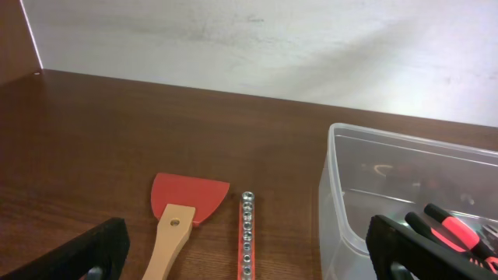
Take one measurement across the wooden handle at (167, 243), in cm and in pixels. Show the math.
Real size ≈ 2.6 cm
Endpoints: (156, 240), (181, 247)
Size in the image = √((181 − 156)² + (247 − 240)²) = 26 px
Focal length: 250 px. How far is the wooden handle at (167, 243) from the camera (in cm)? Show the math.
Distance from the camera = focal length × real size / size in the image = 250 × 2.6 / 26 = 25.0 cm
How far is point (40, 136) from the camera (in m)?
0.397
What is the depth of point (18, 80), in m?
0.555
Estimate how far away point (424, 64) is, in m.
0.556
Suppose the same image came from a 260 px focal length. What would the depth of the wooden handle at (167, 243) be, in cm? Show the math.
Distance from the camera = focal length × real size / size in the image = 260 × 2.6 / 26 = 26.0 cm
